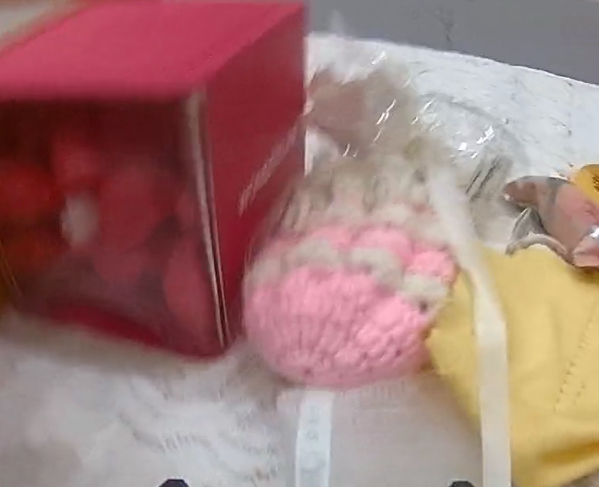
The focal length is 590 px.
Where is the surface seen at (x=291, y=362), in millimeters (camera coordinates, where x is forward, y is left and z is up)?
(195, 3, -39)

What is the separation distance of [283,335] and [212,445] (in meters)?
0.049

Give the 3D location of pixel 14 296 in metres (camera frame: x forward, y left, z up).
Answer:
(0.265, 0.136, -0.021)

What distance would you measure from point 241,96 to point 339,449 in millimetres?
126

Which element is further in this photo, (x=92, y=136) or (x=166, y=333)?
(x=166, y=333)

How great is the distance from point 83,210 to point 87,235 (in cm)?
1.2

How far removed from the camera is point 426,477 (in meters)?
0.174

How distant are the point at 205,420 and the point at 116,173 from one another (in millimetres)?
96

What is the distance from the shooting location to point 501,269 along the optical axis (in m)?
0.215

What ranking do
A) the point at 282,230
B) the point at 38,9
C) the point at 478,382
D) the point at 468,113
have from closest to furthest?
the point at 478,382 → the point at 282,230 → the point at 468,113 → the point at 38,9

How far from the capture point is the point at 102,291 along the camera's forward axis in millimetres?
242

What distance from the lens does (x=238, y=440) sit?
8.14 inches

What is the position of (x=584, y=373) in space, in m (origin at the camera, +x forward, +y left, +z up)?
(0.175, -0.092, -0.039)

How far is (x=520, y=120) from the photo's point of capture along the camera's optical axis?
1.429 ft

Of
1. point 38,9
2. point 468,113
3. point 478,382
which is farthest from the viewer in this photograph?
point 38,9

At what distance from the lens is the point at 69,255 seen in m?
0.237

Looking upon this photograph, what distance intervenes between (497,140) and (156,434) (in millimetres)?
200

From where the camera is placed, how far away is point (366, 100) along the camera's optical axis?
0.233 meters

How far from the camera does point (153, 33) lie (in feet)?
0.704

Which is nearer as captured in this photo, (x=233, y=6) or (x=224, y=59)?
(x=224, y=59)

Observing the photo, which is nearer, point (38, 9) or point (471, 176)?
point (471, 176)

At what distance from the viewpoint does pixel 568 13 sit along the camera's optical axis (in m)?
1.439

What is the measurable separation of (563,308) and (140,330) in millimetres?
168
